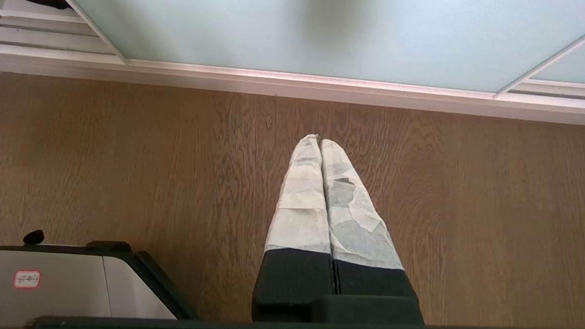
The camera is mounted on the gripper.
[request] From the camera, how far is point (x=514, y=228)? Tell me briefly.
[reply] The depth of point (x=514, y=228) is 0.693 meters.
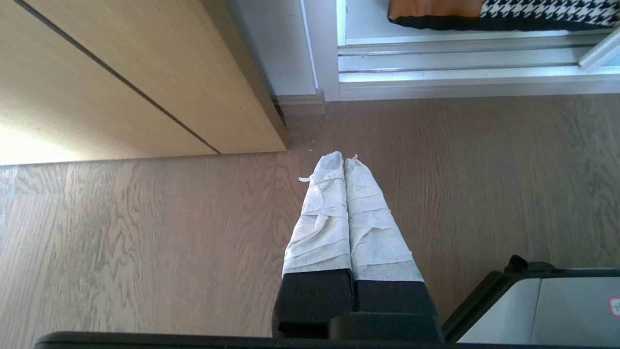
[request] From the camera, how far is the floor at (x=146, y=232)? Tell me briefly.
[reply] The depth of the floor at (x=146, y=232) is 0.710 meters.
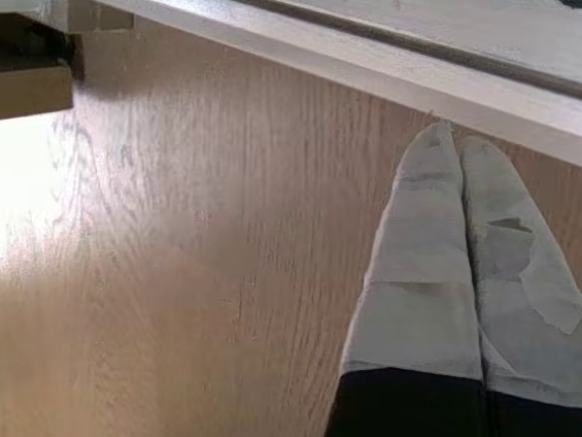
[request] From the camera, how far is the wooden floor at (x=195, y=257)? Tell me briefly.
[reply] The depth of the wooden floor at (x=195, y=257) is 0.607 meters.
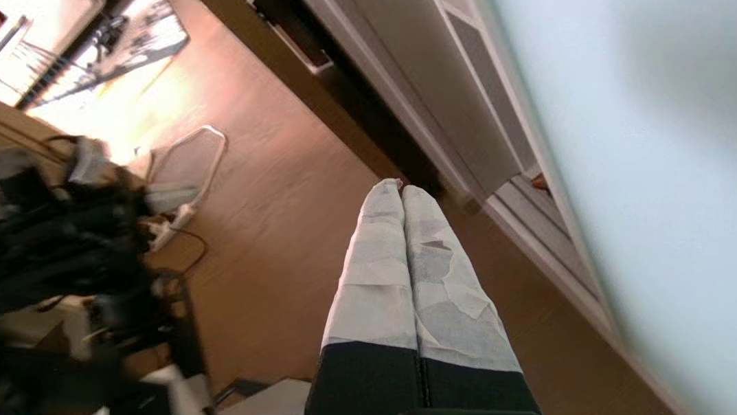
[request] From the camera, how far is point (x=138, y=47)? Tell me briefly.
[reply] The depth of point (x=138, y=47) is 2.555 meters.
